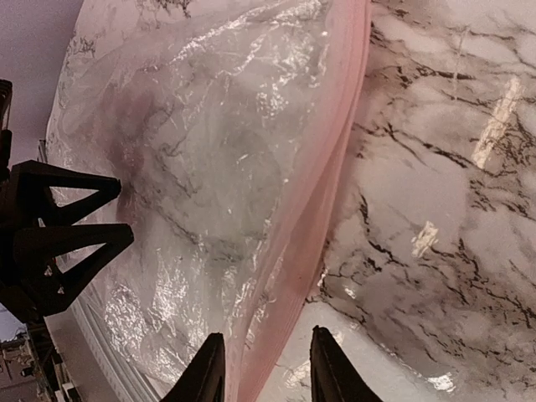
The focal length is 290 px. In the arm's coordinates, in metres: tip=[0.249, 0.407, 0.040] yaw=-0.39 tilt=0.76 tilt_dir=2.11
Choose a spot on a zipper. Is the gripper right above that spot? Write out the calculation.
Zipper: pixel (310, 251)
Spot straight below the gripper: (306, 315)
Offset right in the image ≈ 0.001 m
Offset up in the image ≈ 0.029 m
Image right, in the arm's axes = (cos(yaw), sin(yaw)) = (cos(-0.39), sin(-0.39)) = (0.925, -0.380)
Image up, in the arm's axes = (-sin(yaw), cos(yaw)) = (0.380, 0.925)
Move = offset right × image right + offset up × image up = 0.001 × (0.925, -0.380) + 0.029 × (0.380, 0.925) = (0.012, 0.026) m
New position = tip + move = (0.249, 0.407) + (0.012, 0.026) = (0.261, 0.433) m
Distance to move = √(0.012² + 0.026²) = 0.029 m
Lined up (within 0.02 m)? 0.029 ≥ 0.02, so no
